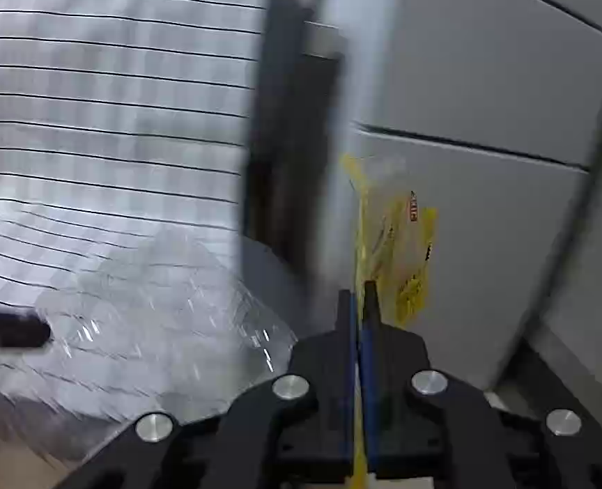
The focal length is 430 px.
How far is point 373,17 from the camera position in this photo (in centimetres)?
52.0

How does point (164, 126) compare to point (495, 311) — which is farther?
point (495, 311)

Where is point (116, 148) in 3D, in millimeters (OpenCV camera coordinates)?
(-249, -122, 530)

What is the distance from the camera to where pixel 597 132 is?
66.3 cm

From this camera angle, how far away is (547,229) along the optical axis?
748mm

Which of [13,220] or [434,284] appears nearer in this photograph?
[13,220]

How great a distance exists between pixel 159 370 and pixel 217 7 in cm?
45.5

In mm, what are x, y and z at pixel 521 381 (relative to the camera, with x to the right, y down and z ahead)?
(535, 356, 936)

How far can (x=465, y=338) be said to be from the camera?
84.3 centimetres

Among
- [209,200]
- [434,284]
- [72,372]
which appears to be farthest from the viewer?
[434,284]

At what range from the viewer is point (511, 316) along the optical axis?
85.0 cm

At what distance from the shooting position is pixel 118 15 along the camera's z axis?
0.474 metres

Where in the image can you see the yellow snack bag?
(399, 244)

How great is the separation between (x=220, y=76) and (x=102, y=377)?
0.398 metres

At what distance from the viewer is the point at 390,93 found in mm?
544

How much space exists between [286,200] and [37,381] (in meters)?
0.556

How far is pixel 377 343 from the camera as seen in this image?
94 millimetres

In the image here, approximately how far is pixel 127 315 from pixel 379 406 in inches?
13.37
